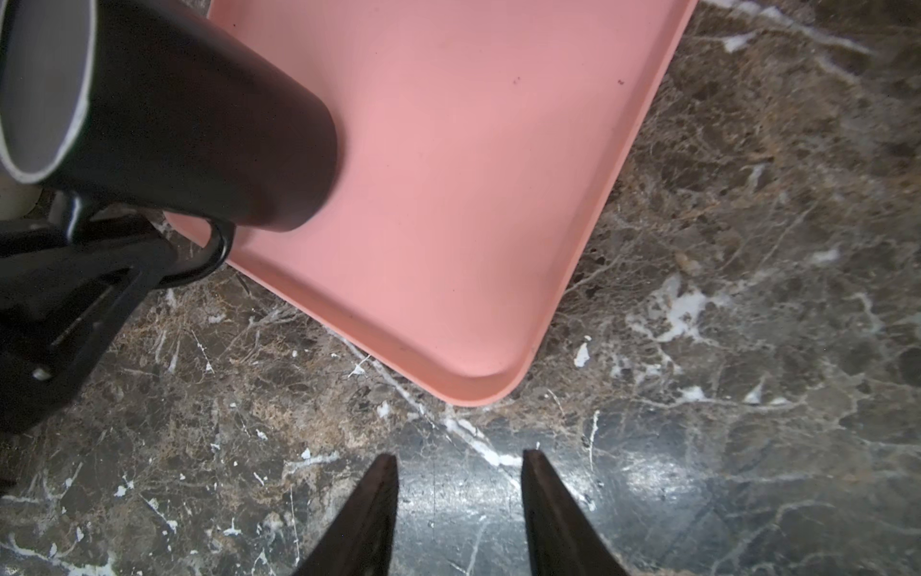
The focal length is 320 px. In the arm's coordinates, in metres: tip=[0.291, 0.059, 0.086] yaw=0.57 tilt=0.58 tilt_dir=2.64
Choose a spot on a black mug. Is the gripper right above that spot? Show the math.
Black mug: pixel (148, 114)
Where the gripper would land: (494, 404)
Offset right in the picture ≈ -0.102 m
Offset up in the picture ≈ 0.104 m
Picture right, in the arm's axes = (cos(yaw), sin(yaw)) = (cos(0.57), sin(0.57)) = (0.842, 0.540)
Picture up, in the arm's axes = (-sin(yaw), cos(yaw)) = (-0.540, 0.842)
Move = offset right × picture right + offset up × picture up = -0.102 × (0.842, 0.540) + 0.104 × (-0.540, 0.842) = (-0.142, 0.032) m
Goal = tip + move = (0.291, 0.059) + (-0.142, 0.032) = (0.149, 0.091) m
Length of the move = √((-0.142)² + 0.032²) = 0.146 m
Lined up (within 0.02 m)? 0.146 ≥ 0.02, so no
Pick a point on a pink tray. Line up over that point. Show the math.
Pink tray: pixel (487, 101)
Where the gripper would land: (494, 404)
Offset right in the picture ≈ -0.005 m
Offset up in the picture ≈ 0.144 m
Picture right, in the arm's axes = (cos(yaw), sin(yaw)) = (cos(0.57), sin(0.57)) = (0.842, 0.540)
Picture up, in the arm's axes = (-sin(yaw), cos(yaw)) = (-0.540, 0.842)
Move = offset right × picture right + offset up × picture up = -0.005 × (0.842, 0.540) + 0.144 × (-0.540, 0.842) = (-0.082, 0.119) m
Goal = tip + move = (0.291, 0.059) + (-0.082, 0.119) = (0.209, 0.178) m
Length of the move = √((-0.082)² + 0.119²) = 0.145 m
Already lined up (within 0.02 m)? 0.145 ≥ 0.02, so no
